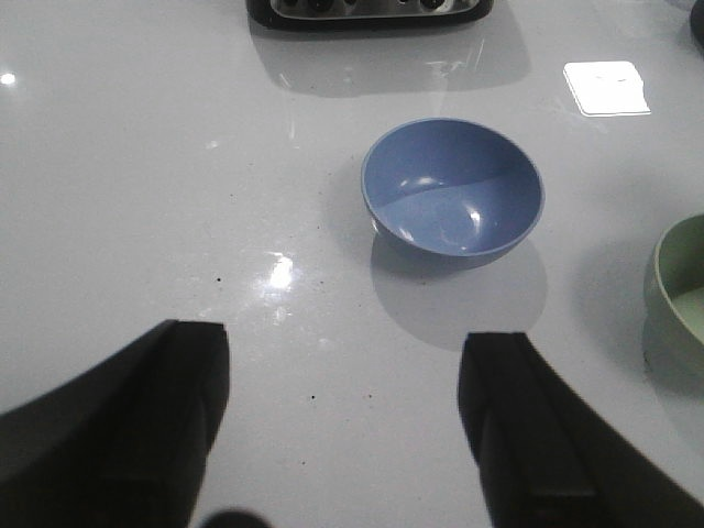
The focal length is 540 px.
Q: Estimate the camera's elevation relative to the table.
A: ~13.9 inches
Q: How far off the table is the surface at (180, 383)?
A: ~10.3 inches
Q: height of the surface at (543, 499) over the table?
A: ~10.9 inches
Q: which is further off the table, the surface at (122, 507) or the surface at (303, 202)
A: the surface at (122, 507)
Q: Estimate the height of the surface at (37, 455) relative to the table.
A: ~11.0 inches
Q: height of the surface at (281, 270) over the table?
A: ~0.0 inches
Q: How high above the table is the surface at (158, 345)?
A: ~10.1 inches
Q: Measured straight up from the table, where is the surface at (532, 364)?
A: ~10.2 inches
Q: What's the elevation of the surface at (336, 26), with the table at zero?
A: ~0.7 inches
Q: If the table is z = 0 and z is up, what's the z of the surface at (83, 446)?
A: ~10.9 inches
